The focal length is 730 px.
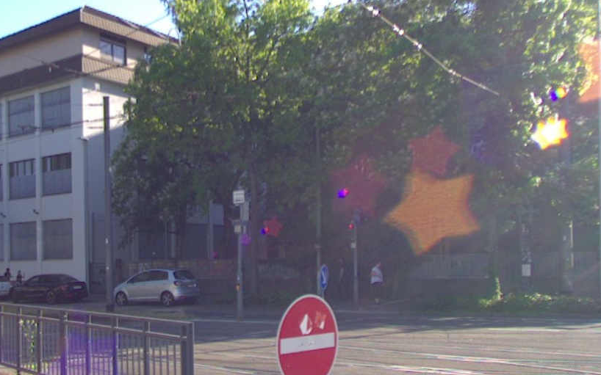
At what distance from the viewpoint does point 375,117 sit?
2572cm

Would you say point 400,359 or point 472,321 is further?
point 472,321

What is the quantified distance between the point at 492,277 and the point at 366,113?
22.1 ft

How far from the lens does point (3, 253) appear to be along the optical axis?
42958 millimetres

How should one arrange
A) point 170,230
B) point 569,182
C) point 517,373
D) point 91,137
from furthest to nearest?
1. point 170,230
2. point 91,137
3. point 569,182
4. point 517,373

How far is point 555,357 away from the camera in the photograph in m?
12.3

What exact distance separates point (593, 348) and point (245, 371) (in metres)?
6.40

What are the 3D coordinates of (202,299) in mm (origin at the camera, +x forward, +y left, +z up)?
(33197, 4478, -4945)

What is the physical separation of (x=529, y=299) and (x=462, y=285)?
5933mm

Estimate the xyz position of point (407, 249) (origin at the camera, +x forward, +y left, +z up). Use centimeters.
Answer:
(3038, -415, -245)

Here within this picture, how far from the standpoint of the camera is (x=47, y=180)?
41.5 metres

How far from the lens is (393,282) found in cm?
3047

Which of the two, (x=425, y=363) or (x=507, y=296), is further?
(x=507, y=296)

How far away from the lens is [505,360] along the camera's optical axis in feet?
39.1

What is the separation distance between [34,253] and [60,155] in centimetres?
594

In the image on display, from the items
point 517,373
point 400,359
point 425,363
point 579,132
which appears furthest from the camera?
point 579,132

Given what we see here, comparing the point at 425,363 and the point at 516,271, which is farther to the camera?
the point at 516,271

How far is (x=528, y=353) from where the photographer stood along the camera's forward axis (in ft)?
41.9

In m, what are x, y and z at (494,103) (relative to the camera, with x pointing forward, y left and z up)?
(21.69, -5.17, 2.16)

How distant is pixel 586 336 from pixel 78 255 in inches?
1180

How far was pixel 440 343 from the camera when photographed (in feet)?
47.3

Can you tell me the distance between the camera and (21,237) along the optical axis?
42.4 metres

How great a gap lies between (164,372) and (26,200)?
116ft
